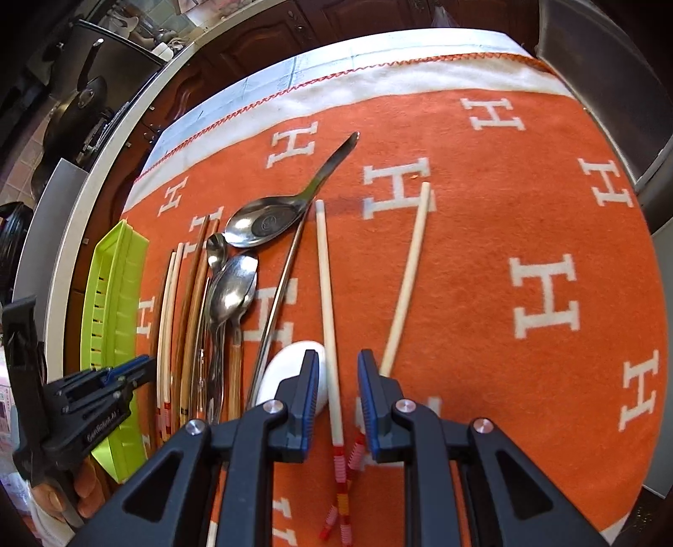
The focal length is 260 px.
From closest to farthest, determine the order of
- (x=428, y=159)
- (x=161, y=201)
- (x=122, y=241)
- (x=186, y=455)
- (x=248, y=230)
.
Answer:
(x=186, y=455) < (x=428, y=159) < (x=248, y=230) < (x=122, y=241) < (x=161, y=201)

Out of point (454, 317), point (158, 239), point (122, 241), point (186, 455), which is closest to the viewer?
point (186, 455)

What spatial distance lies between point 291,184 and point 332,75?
165 millimetres

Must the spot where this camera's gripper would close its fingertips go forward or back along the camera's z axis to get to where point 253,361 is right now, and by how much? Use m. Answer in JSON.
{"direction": "forward", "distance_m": 0.030}

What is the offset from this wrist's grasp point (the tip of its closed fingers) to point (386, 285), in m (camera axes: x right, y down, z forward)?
(0.026, -0.039, 0.012)

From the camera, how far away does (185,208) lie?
9.20 inches

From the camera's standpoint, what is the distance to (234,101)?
0.281 m

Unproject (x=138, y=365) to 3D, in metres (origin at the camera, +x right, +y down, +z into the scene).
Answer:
(-0.175, 0.066, 0.170)

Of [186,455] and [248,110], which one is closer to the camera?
[186,455]

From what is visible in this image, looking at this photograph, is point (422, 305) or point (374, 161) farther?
point (374, 161)

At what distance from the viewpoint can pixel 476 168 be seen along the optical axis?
0.137m

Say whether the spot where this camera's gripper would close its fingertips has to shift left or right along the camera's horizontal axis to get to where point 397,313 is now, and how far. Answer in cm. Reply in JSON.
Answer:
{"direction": "right", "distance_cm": 3.1}

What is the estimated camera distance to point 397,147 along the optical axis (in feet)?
0.530

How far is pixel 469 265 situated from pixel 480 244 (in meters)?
0.015

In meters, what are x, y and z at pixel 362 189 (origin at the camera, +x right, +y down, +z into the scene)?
(0.017, -0.067, 0.162)

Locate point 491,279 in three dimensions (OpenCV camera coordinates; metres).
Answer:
(0.084, -0.006, 0.122)

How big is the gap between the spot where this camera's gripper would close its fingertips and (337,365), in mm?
12

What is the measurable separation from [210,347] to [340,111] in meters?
0.225

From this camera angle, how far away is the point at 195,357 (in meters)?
0.175

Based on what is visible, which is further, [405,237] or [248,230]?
[248,230]

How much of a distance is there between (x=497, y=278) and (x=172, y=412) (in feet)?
0.863

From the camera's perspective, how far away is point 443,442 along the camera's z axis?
60 millimetres

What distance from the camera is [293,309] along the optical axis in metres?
0.158

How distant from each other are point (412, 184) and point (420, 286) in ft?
0.222

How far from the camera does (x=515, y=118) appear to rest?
13.3cm

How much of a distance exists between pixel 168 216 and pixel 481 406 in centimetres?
33.8

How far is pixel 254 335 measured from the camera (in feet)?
0.535
